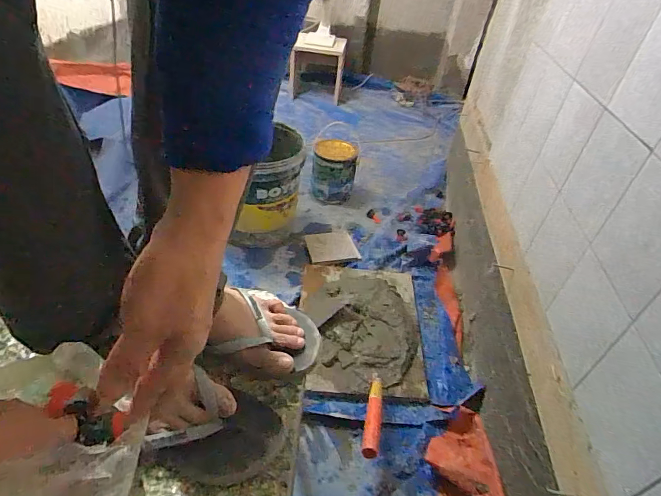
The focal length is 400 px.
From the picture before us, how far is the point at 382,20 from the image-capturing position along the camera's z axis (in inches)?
94.50

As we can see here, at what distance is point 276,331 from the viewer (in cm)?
54.9

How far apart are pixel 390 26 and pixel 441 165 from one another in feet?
3.659

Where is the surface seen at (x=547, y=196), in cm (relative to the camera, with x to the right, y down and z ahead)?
(39.2, -9.3, 73.0)

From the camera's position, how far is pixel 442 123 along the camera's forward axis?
6.946ft

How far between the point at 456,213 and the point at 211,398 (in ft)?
3.916

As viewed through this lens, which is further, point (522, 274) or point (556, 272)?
point (522, 274)

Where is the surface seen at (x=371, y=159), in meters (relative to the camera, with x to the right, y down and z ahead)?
(0.186, -0.404, 1.839)

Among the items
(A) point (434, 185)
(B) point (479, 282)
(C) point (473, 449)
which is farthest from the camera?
(A) point (434, 185)

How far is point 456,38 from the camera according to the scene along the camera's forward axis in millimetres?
2212

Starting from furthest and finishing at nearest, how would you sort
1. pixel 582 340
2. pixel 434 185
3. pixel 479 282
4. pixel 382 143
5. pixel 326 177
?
pixel 382 143, pixel 434 185, pixel 326 177, pixel 479 282, pixel 582 340

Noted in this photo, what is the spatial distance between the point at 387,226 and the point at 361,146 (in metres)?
0.613

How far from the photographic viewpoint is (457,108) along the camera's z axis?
2.159 metres

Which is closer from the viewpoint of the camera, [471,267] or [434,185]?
[471,267]

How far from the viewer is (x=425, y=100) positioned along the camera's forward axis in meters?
2.313

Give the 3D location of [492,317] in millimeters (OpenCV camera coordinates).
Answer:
(389, 167, 971)

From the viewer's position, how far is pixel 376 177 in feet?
5.634

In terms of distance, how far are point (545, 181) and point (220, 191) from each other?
68.5 cm

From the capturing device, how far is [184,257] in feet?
0.822

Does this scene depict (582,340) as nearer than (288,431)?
No

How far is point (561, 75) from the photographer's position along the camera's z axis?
0.746m

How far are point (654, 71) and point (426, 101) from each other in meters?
1.909

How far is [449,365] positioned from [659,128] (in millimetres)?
705
